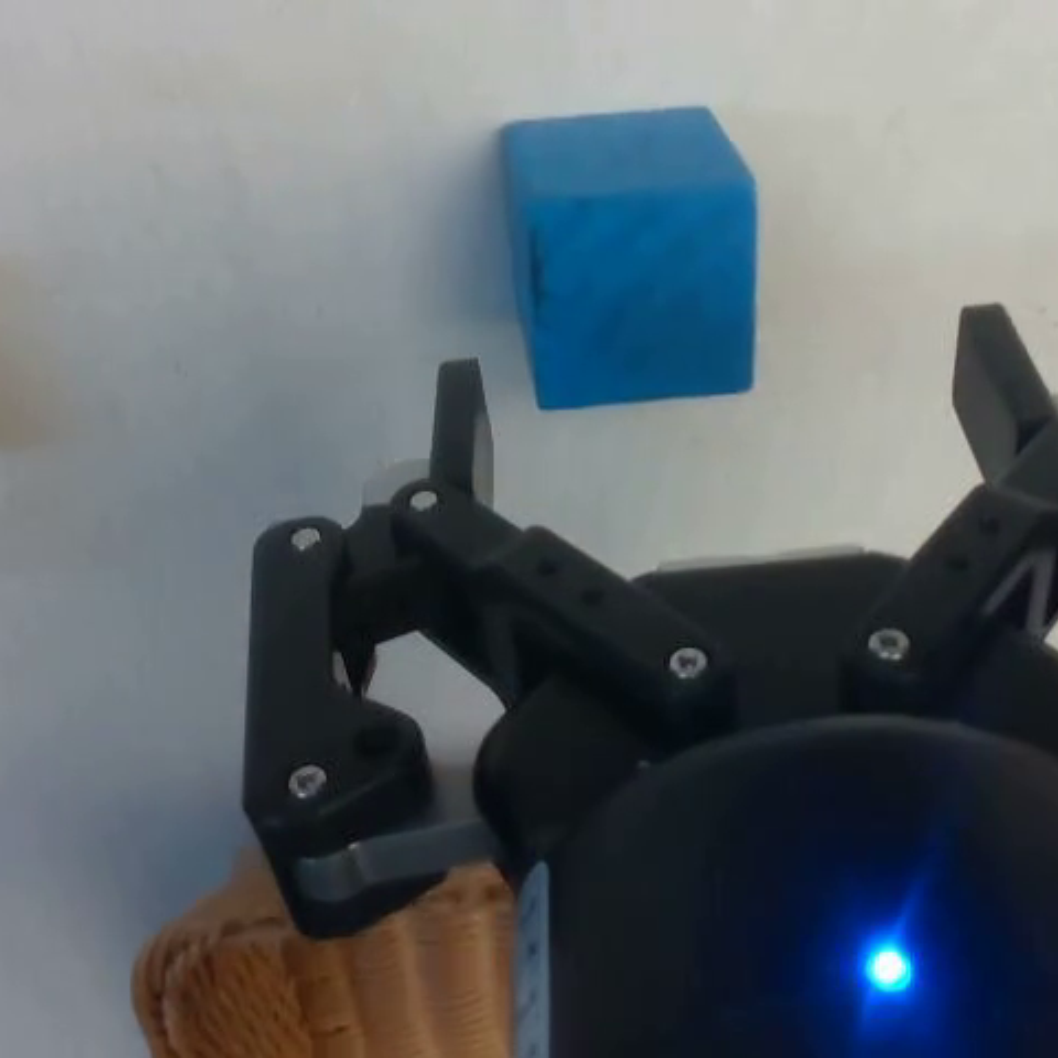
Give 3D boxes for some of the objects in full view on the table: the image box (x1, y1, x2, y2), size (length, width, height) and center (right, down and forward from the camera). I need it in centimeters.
1. blue cube: [503, 108, 756, 408]; [4.9, 4.7, 5.5]; [2.1, -6.2, 29.9] cm

